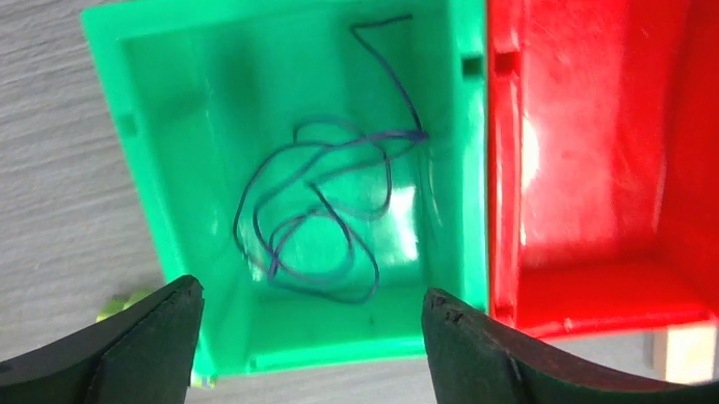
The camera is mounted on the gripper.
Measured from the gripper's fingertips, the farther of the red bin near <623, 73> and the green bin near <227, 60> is the red bin.
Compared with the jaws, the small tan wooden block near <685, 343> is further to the right in the image.
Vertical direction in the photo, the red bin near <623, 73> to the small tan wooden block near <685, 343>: down.
